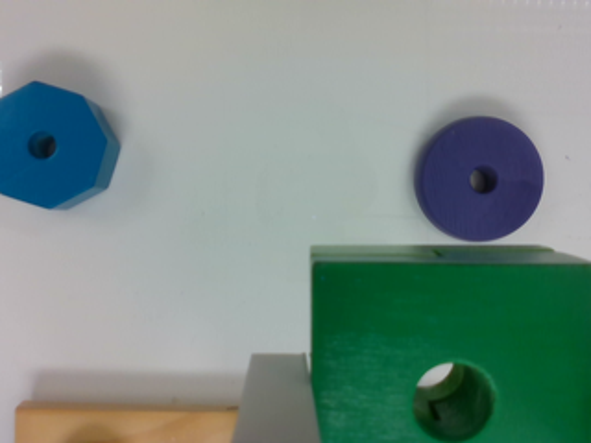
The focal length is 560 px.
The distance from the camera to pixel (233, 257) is 36.2 cm.
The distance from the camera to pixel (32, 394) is 36.0 cm.
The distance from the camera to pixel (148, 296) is 36.1 cm.
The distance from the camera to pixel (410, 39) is 36.4 cm.
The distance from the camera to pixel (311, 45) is 36.2 cm.
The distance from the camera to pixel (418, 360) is 11.3 cm.
